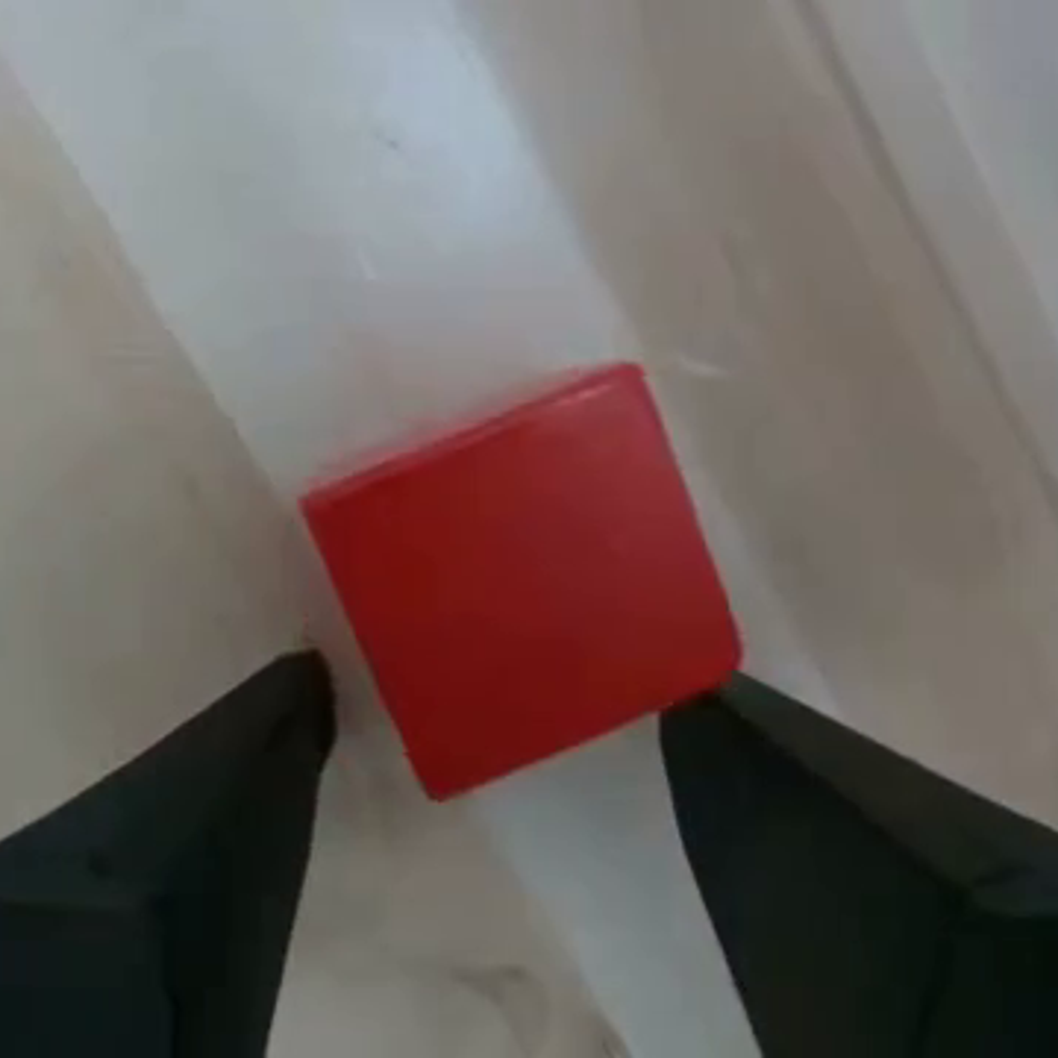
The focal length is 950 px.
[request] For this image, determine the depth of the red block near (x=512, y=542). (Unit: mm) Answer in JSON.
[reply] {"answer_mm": 85}
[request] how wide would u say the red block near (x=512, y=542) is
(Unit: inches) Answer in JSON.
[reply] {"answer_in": 1.3}
